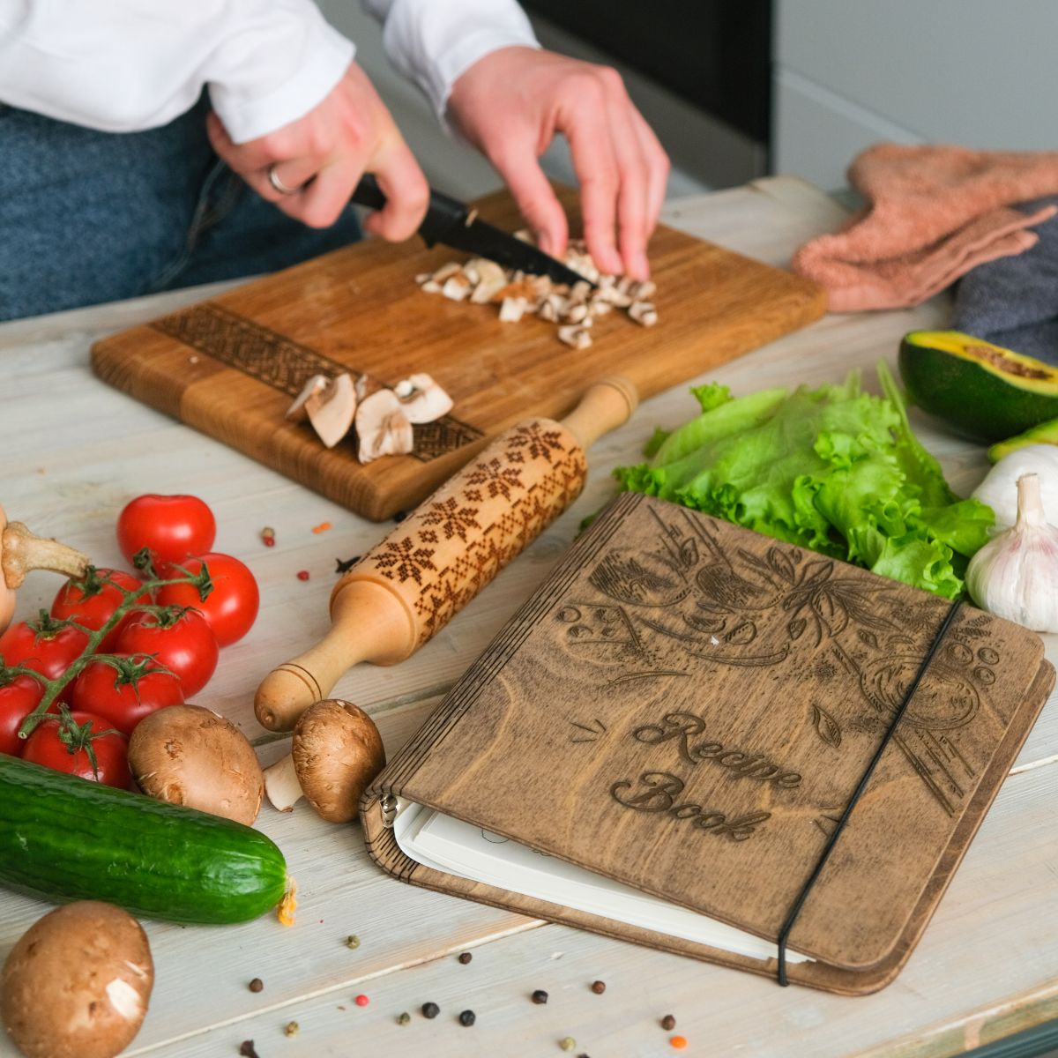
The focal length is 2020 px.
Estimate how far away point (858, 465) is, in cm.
79.1
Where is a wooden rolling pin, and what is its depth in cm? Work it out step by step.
Pixel: (448, 551)
Edges: (260, 719), (629, 383)
Span in the image = sqrt((629 - 260)^2 + (719 - 383)^2) = 499 px
Actual span ≈ 19.0 cm
Depth = focal length * actual span / span in the image = 2020 * 19.0 / 499 = 76.9 cm
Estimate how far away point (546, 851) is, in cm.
63.7
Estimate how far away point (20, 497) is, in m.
0.865
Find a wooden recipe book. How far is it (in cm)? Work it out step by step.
Pixel: (716, 753)
Edges: (372, 785), (1028, 726)
Span in the image = sqrt((1028 - 372)^2 + (785 - 726)^2) = 659 px
Actual span ≈ 21.9 cm
Depth = focal length * actual span / span in the image = 2020 * 21.9 / 659 = 67.1 cm
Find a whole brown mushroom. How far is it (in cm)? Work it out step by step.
Pixel: (197, 763)
Edges: (136, 729), (261, 797)
Span in the image = sqrt((261 - 136)^2 + (797 - 729)^2) = 142 px
Actual span ≈ 4.7 cm
Depth = focal length * actual span / span in the image = 2020 * 4.7 / 142 = 66.9 cm
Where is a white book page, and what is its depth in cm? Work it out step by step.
Pixel: (559, 882)
Edges: (393, 824), (809, 961)
Span in the image = sqrt((809 - 393)^2 + (961 - 824)^2) = 438 px
Actual span ≈ 14.2 cm
Depth = focal length * actual span / span in the image = 2020 * 14.2 / 438 = 65.5 cm
